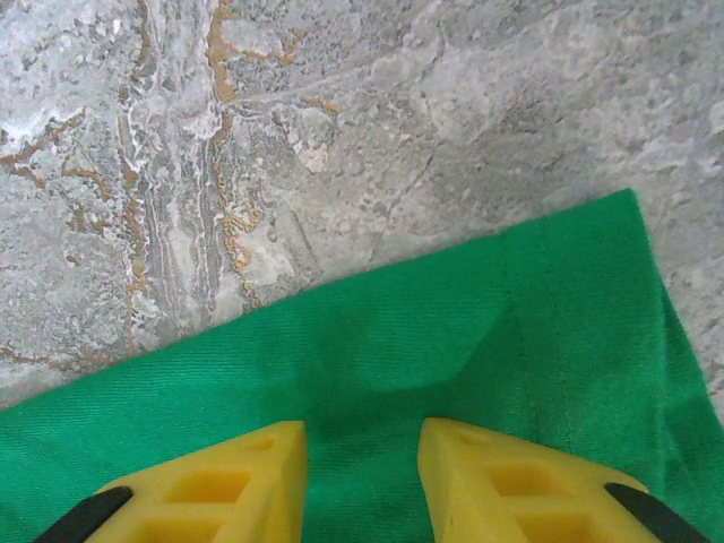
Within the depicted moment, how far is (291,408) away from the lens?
10.0 cm

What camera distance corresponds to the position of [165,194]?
10.0cm

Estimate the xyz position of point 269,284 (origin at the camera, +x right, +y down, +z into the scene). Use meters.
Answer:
(-0.021, 0.003, 0.097)

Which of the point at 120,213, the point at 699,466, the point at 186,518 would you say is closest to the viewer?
the point at 186,518

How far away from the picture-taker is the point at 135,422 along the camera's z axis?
112 millimetres

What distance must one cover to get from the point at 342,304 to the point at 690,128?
0.222 ft

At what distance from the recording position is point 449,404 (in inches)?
3.53

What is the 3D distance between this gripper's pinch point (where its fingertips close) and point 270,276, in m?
0.041

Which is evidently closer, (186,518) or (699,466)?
(186,518)

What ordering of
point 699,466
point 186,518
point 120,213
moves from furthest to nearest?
1. point 120,213
2. point 699,466
3. point 186,518

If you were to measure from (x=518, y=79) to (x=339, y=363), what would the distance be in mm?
64

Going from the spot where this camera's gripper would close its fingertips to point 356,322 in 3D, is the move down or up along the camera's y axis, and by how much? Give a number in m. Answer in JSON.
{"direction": "up", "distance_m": 0.025}

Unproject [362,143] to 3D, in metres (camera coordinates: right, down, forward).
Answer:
(0.000, -0.025, 0.085)

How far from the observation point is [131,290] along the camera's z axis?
0.109 meters

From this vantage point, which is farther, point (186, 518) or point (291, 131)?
point (291, 131)

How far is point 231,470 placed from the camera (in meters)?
0.071

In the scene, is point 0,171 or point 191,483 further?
point 0,171

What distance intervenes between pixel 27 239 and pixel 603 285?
0.449ft

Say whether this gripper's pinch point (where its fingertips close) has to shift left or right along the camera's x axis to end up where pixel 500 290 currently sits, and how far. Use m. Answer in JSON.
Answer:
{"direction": "right", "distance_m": 0.024}

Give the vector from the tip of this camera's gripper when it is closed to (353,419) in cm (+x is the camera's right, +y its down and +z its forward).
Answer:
(-0.3, -0.4, 0.2)

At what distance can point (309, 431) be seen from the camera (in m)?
0.099

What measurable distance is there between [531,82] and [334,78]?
0.036 m

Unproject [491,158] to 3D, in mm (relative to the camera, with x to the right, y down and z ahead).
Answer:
(23, -20, 79)

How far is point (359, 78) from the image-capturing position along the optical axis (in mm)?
83

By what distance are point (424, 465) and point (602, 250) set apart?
0.055 metres

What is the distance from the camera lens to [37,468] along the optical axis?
0.408 feet

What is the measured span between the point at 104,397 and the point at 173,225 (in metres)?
0.051
